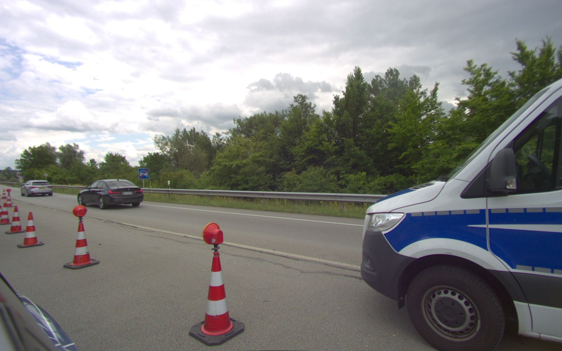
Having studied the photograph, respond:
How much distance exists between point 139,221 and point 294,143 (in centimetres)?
1256

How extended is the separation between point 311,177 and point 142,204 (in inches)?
351

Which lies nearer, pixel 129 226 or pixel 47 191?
pixel 129 226

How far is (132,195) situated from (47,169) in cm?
7054

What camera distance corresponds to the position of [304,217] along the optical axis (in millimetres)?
10693

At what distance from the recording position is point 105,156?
62.4 metres

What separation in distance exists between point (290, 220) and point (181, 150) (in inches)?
1735

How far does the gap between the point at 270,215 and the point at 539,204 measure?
9566 millimetres

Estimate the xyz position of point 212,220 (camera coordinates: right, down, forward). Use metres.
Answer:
(-2.25, 1.56, 10.30)

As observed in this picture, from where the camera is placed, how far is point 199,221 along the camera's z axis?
395 inches

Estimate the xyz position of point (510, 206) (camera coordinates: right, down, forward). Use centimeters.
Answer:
(169, 22, 211)

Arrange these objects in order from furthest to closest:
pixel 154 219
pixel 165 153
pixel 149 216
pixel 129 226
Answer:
pixel 165 153 > pixel 149 216 > pixel 154 219 > pixel 129 226

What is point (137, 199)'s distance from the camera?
14006 millimetres

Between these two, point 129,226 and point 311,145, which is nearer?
point 129,226

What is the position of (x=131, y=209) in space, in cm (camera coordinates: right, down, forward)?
(-726, 169, 1458)

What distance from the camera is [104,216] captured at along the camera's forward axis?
12.0 meters

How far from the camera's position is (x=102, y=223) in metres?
9.90

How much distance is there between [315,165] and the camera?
1929cm

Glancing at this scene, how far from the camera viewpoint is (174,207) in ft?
49.6

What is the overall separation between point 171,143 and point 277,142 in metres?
32.6

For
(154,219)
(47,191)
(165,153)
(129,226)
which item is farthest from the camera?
(165,153)

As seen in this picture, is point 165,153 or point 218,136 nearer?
point 165,153

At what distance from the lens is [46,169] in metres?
70.4
